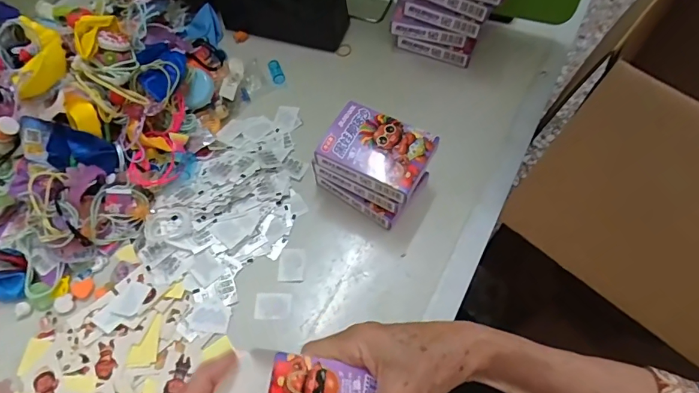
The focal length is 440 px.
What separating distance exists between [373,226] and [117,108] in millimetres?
270

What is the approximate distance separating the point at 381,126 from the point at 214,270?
19.9cm

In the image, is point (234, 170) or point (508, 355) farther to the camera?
point (234, 170)

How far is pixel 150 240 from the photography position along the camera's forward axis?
404 mm

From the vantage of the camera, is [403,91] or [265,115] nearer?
[265,115]

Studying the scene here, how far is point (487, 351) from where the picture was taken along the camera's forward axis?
299mm

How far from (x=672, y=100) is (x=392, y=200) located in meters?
0.24

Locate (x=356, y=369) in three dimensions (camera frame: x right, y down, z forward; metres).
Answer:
(0.005, 0.117, 0.298)

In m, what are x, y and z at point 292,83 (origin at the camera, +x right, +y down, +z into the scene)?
(-0.067, -0.131, 0.514)

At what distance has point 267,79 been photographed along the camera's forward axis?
20.18 inches

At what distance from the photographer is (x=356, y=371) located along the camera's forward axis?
0.30 metres

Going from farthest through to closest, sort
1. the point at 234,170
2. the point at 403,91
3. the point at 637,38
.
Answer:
1. the point at 637,38
2. the point at 403,91
3. the point at 234,170

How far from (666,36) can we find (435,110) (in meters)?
0.32

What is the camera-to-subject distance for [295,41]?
1.763ft

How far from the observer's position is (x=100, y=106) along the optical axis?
0.40 meters

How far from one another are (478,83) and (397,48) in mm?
108

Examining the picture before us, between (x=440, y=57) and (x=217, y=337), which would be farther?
(x=440, y=57)

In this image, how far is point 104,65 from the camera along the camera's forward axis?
414 millimetres

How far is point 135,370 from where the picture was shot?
14.17 inches

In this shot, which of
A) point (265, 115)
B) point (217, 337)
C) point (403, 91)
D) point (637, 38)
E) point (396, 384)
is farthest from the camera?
point (637, 38)

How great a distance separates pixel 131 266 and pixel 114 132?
0.434ft

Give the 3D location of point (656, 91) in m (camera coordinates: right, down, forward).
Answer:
(0.250, -0.086, 0.360)

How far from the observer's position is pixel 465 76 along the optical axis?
1.818 feet
